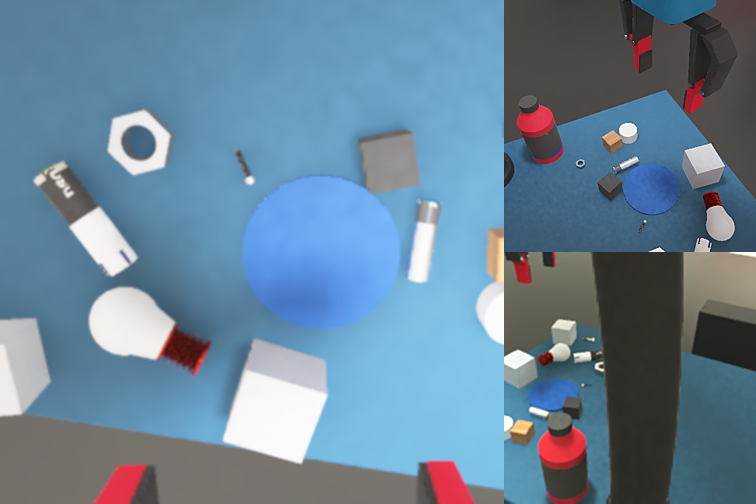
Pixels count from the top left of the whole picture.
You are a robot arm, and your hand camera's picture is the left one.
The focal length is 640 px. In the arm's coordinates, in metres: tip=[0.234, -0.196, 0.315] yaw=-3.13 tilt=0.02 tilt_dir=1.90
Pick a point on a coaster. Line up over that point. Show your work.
Coaster: pixel (320, 251)
Where the gripper would land: (303, 262)
Gap right in the picture ≈ 0.011 m
Gap up in the picture ≈ 0.008 m
Picture right, in the arm's axes = (cos(yaw), sin(yaw)) = (cos(-3.13), sin(-3.13)) = (-1.000, -0.012)
Picture up, in the arm's axes = (-sin(yaw), cos(yaw)) = (0.012, -1.000)
Move = gap right * picture right + gap up * picture up = 0.011 * (-1.000, -0.012) + 0.008 * (0.012, -1.000) = (-0.011, -0.008) m
Target = tip + move = (0.234, -0.196) + (-0.011, -0.008) = (0.223, -0.204) m
Distance to move = sqrt((-0.011)^2 + (-0.008)^2) = 0.014 m
Lined up before moving (within 0.02 m)? 0.014 < 0.02, so yes
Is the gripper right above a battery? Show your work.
Battery: pixel (424, 240)
Where the gripper would land: (303, 262)
Gap right in the picture ≈ 0.074 m
Gap up in the picture ≈ 0.017 m
Picture right, in the arm's axes = (cos(yaw), sin(yaw)) = (cos(-3.13), sin(-3.13)) = (-1.000, -0.012)
Picture up, in the arm's axes = (-sin(yaw), cos(yaw)) = (0.012, -1.000)
Move = gap right * picture right + gap up * picture up = 0.074 * (-1.000, -0.012) + 0.017 * (0.012, -1.000) = (-0.074, -0.018) m
Target = tip + move = (0.234, -0.196) + (-0.074, -0.018) = (0.160, -0.214) m
Distance to move = sqrt((-0.074)^2 + (-0.018)^2) = 0.076 m
Lined up (within 0.02 m)? 0.076 >= 0.02, so no
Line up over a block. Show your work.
Block: pixel (277, 401)
Where the gripper would land: (303, 262)
Gap right in the picture ≈ -0.016 m
Gap up in the picture ≈ -0.074 m
Picture right, in the arm's axes = (cos(yaw), sin(yaw)) = (cos(-3.13), sin(-3.13)) = (-1.000, -0.012)
Picture up, in the arm's axes = (-sin(yaw), cos(yaw)) = (0.012, -1.000)
Move = gap right * picture right + gap up * picture up = -0.016 * (-1.000, -0.012) + (-0.074) * (0.012, -1.000) = (0.015, 0.074) m
Target = tip + move = (0.234, -0.196) + (0.015, 0.074) = (0.249, -0.122) m
Distance to move = sqrt(0.015^2 + 0.074^2) = 0.076 m
Lined up before moving (within 0.02 m)? 0.076 >= 0.02, so no
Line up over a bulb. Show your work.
Bulb: pixel (143, 329)
Where the gripper would land: (303, 262)
Gap right in the picture ≈ -0.096 m
Gap up in the picture ≈ -0.032 m
Picture right, in the arm's axes = (cos(yaw), sin(yaw)) = (cos(-3.13), sin(-3.13)) = (-1.000, -0.012)
Picture up, in the arm's axes = (-sin(yaw), cos(yaw)) = (0.012, -1.000)
Move = gap right * picture right + gap up * picture up = -0.096 * (-1.000, -0.012) + (-0.032) * (0.012, -1.000) = (0.096, 0.033) m
Target = tip + move = (0.234, -0.196) + (0.096, 0.033) = (0.330, -0.163) m
Distance to move = sqrt(0.096^2 + 0.033^2) = 0.102 m
Lined up before moving (within 0.02 m)? 0.102 >= 0.02, so no
